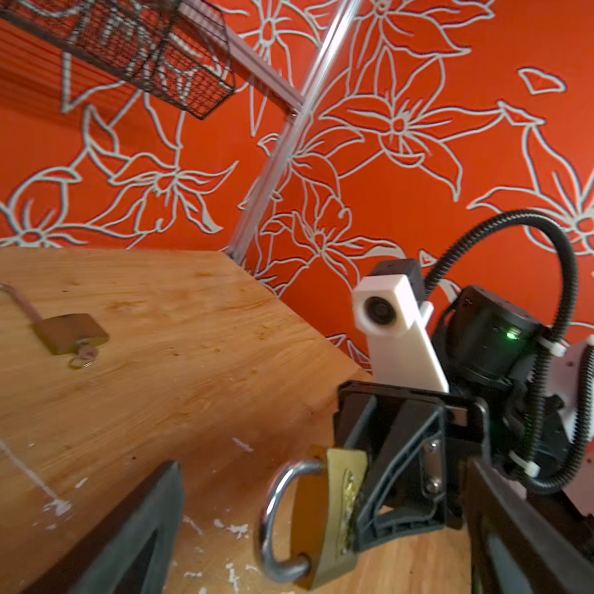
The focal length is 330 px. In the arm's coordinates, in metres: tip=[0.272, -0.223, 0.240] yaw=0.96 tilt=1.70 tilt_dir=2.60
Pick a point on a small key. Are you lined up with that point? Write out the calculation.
Small key: at (83, 354)
Going straight down, the gripper lands: below the image
Error right in the image ≈ -0.183 m
Error up in the image ≈ 0.258 m
Image right, in the arm's axes = (cos(yaw), sin(yaw)) = (cos(0.96), sin(0.96)) = (0.574, 0.819)
Image up, in the arm's axes = (-sin(yaw), cos(yaw)) = (-0.819, 0.574)
Move = error right × image right + error up × image up = -0.183 × (0.574, 0.819) + 0.258 × (-0.819, 0.574) = (-0.316, -0.002) m
Goal = tip + move = (0.272, -0.223) + (-0.316, -0.002) = (-0.044, -0.225) m
Distance to move = √((-0.316)² + (-0.002)²) = 0.316 m
Lined up (within 0.02 m)? 0.316 ≥ 0.02, so no
